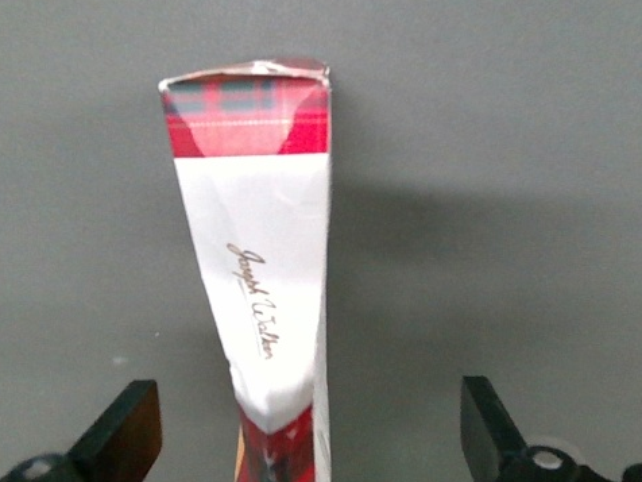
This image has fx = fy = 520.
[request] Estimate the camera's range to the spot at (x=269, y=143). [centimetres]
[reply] Depth: 12.5 centimetres.
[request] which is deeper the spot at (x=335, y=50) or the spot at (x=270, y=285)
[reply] The spot at (x=335, y=50) is deeper.
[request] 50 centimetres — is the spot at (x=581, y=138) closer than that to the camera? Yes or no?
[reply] Yes
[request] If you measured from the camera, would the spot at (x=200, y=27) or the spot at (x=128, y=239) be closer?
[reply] Closer: the spot at (x=200, y=27)
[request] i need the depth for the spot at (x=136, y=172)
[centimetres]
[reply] Somewhere near 23.2 centimetres.
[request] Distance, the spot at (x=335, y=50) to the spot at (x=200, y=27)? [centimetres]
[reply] About 5.5 centimetres apart.
